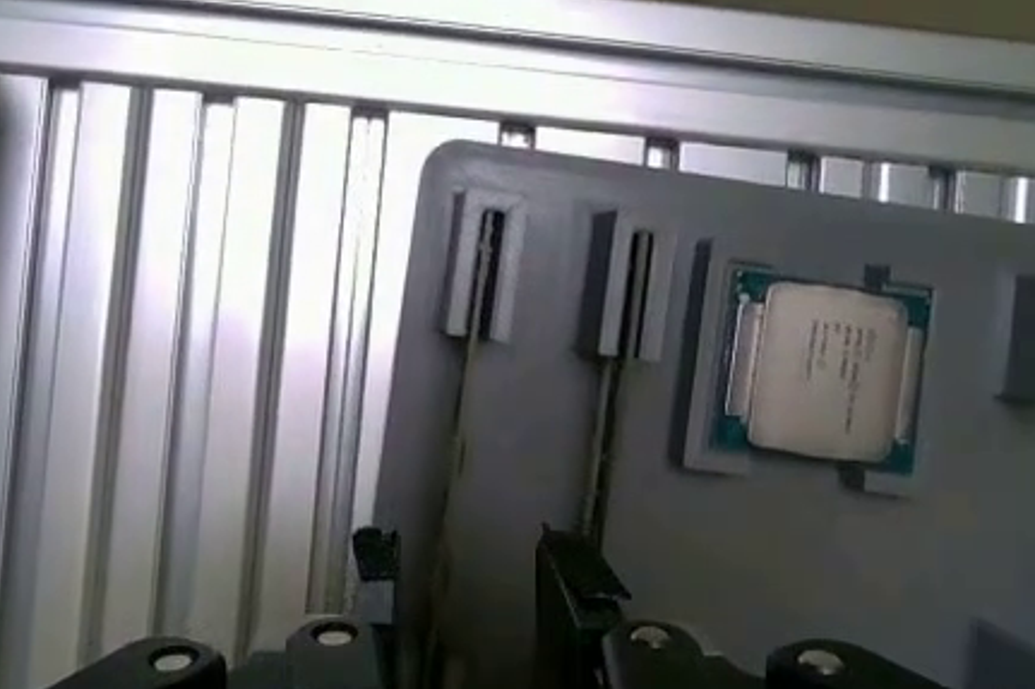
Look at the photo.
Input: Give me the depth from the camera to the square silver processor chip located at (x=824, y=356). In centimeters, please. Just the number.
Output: 23.4
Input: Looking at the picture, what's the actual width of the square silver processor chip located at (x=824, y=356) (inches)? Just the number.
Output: 1.9
